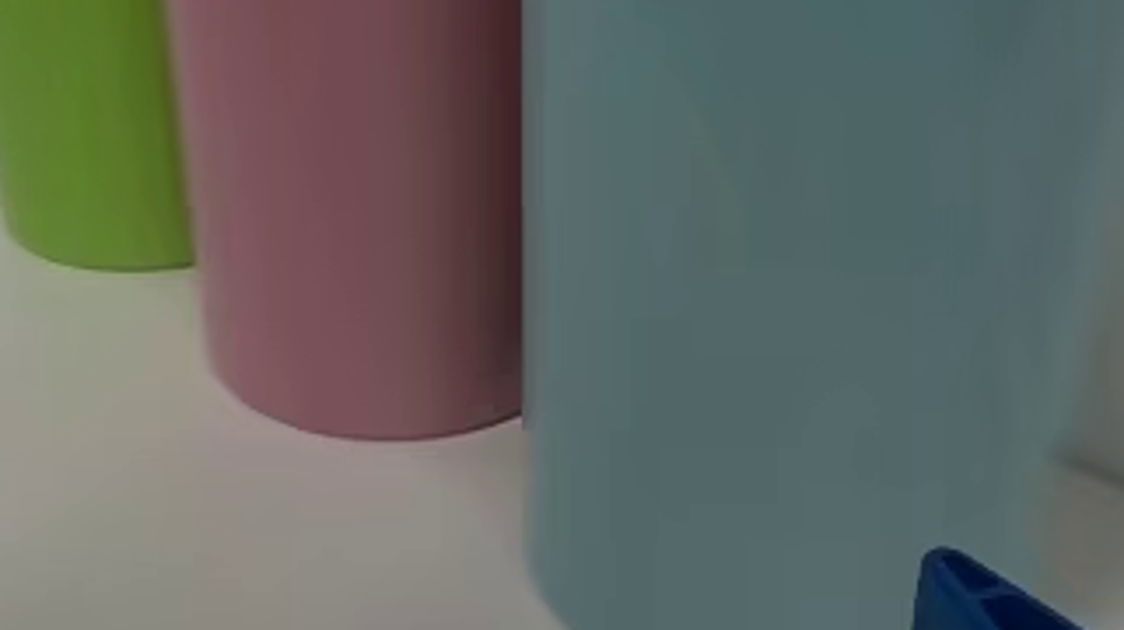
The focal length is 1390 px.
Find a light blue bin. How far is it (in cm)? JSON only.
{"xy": [828, 173], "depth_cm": 29.4}
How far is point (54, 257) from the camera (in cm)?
60.9
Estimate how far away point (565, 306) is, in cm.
35.9
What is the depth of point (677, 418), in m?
0.338
